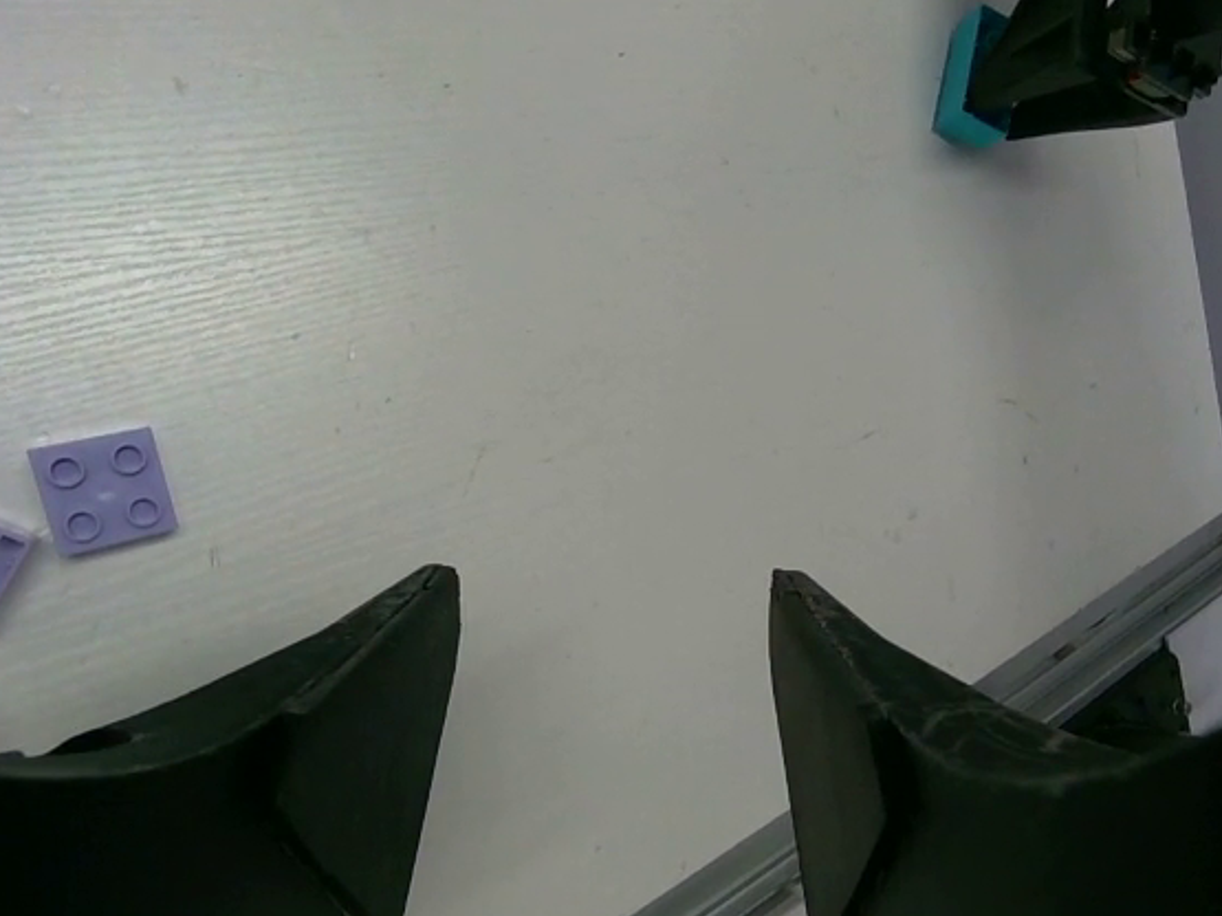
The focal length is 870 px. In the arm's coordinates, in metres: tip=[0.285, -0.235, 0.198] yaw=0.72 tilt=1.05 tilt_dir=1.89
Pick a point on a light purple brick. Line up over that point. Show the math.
Light purple brick: at (102, 487)
Spot straight below the gripper: (341, 557)
Error right in the image ≈ -0.074 m
Error up in the image ≈ 0.022 m
Image right, in the arm's axes = (cos(yaw), sin(yaw)) = (cos(0.72), sin(0.72)) = (0.752, 0.659)
Image up, in the arm's axes = (-sin(yaw), cos(yaw)) = (-0.659, 0.752)
Move = error right × image right + error up × image up = -0.074 × (0.752, 0.659) + 0.022 × (-0.659, 0.752) = (-0.070, -0.032) m
Goal = tip + move = (0.285, -0.235) + (-0.070, -0.032) = (0.215, -0.267) m
Length of the move = √((-0.070)² + (-0.032)²) = 0.077 m
Already lined up (within 0.02 m)? 0.077 ≥ 0.02, so no
